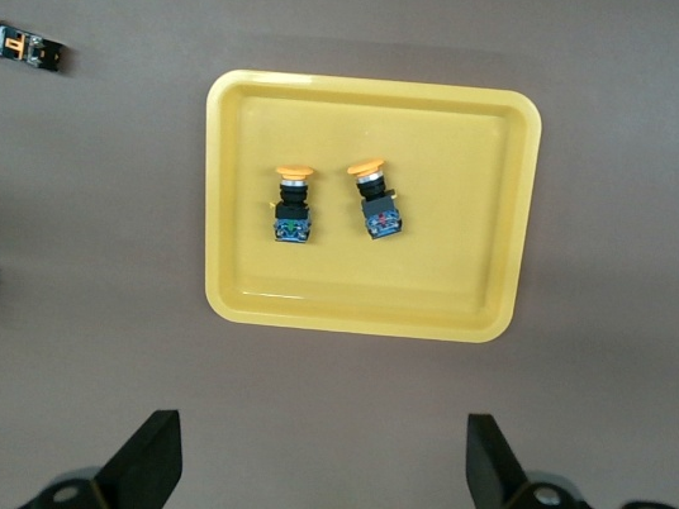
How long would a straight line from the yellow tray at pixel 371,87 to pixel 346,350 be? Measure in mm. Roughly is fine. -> 291 millimeters
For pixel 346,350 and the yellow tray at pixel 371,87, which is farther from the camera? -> Pixel 346,350
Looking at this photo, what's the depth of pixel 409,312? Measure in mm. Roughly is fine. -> 552 millimeters
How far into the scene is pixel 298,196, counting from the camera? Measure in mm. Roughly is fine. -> 504 millimeters
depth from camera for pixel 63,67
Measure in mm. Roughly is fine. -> 520 millimeters
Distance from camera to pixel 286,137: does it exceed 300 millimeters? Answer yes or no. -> Yes
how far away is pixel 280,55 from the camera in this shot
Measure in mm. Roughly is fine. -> 499 millimeters
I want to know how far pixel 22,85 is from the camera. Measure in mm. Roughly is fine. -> 528 millimeters
